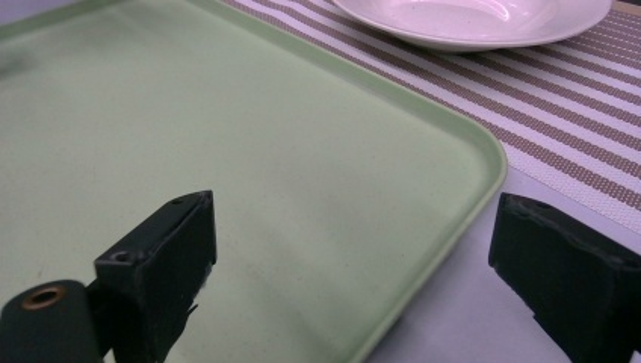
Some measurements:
Is it the case that the point at (x=144, y=29) is closer to the camera than the point at (x=345, y=158)? Reply YES or NO. Answer: NO
Is it the case that the point at (x=576, y=315) is closer to the camera than the point at (x=244, y=269)? Reply YES or NO. Answer: YES
Is it the case that the point at (x=192, y=218) is closer to the camera than the point at (x=567, y=142)? Reply YES or NO. Answer: YES
I'd like to know the distance between the point at (x=244, y=269) and the point at (x=345, y=158). Report lengths in centimeters. Answer: 8.0 cm
distance camera the point at (x=206, y=186)
Report lengths in centimeters. Answer: 17.2 cm
Could you tell me how far apart the point at (x=206, y=186) and the point at (x=567, y=142) really are (centimeters)? Answer: 20.4 cm
Estimate how far the point at (x=192, y=218) lies from the point at (x=144, y=29) in the physical scene. Report lengths in centimeters. Answer: 28.1 cm
